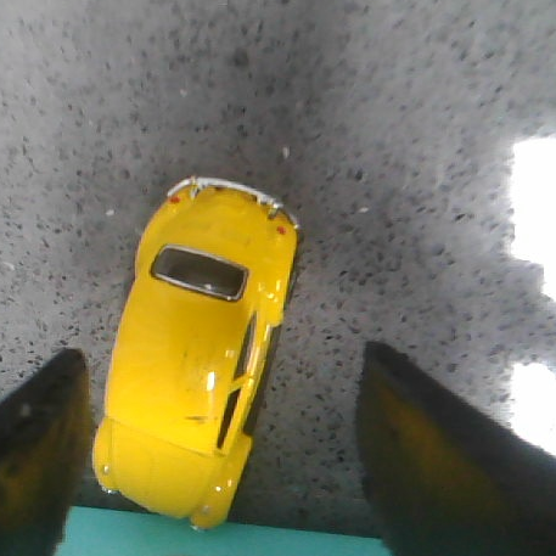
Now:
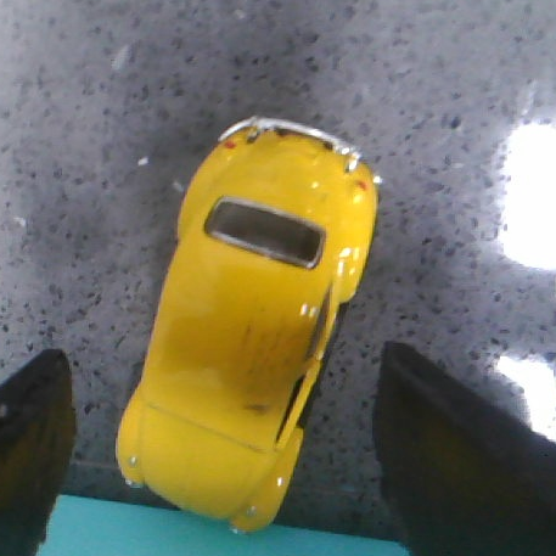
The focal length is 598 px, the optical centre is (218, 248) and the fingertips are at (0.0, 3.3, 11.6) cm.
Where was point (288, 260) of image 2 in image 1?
[217, 295]
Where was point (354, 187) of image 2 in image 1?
[275, 232]
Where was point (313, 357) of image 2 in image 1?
[245, 374]
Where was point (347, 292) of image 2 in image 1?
[272, 318]
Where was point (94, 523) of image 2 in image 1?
[83, 528]
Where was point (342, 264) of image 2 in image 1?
[265, 296]
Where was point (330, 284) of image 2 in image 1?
[253, 312]
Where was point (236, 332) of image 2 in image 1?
[176, 356]
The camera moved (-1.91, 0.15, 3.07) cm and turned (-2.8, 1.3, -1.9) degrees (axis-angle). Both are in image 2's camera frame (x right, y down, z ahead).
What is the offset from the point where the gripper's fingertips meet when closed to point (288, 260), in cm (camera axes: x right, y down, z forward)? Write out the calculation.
In image 1: (217, 295)
Lens distortion: small
With the camera's turn undone = (217, 295) rotated by (2.8, -1.3, 1.9) degrees = (202, 265)
Parallax in x = 202 − 288 = -86 px
Pixels from centre = 202 − 218 = -16 px
Depth = (focal length × move right − pixels from centre × move ahead) ÷ parallax = (598 × (-1.91) − (-16) × 3.07) ÷ (-86) = (-1142.18 − (-49.12)) ÷ (-86) = -1093.06 ÷ (-86) = 12.7 cm
Right of the camera = (x − centre x) × depth ÷ focal length = (288 − 218) × 12.7 ÷ 598 = 1.5 cm
Down from the camera = (y − centre y) × depth ÷ focal length = (260 − 248) × 12.7 ÷ 598 = 0.3 cm
From the fingertips = (right, down, depth) − fingertips = (1.5, 0.3, 12.7) − (0.0, 3.3, 11.6) = (1.5, -3.0, 1.1) cm
Between the fingers? no
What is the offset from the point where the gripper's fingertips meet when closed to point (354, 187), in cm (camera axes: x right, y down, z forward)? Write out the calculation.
In image 1: (275, 232)
Lens distortion: small
With the camera's turn undone = (275, 232) rotated by (2.8, -1.3, 1.9) degrees = (262, 204)
Parallax in x = 262 − 354 = -92 px
Pixels from centre = 262 − 218 = 44 px
Depth = (focal length × move right − pixels from centre × move ahead) ÷ parallax = (598 × (-1.91) − 44 × 3.07) ÷ (-92) = (-1142.18 − 135.08) ÷ (-92) = -1277.26 ÷ (-92) = 13.9 cm
Right of the camera = (x − centre x) × depth ÷ focal length = (354 − 218) × 13.9 ÷ 598 = 3.2 cm
Down from the camera = (y − centre y) × depth ÷ focal length = (187 − 248) × 13.9 ÷ 598 = -1.4 cm
From the fingertips = (right, down, depth) − fingertips = (3.2, -1.4, 13.9) − (0.0, 3.3, 11.6) = (3.2, -4.7, 2.3) cm
Between the fingers? no
